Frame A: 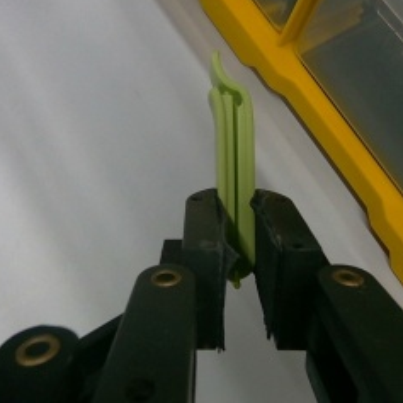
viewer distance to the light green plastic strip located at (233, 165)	8.6 cm
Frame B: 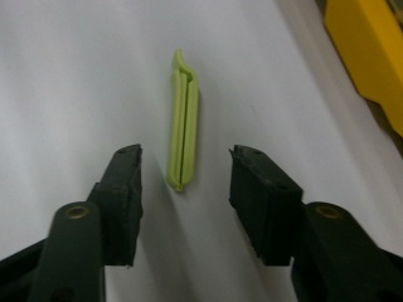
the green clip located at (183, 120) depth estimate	12.5 cm
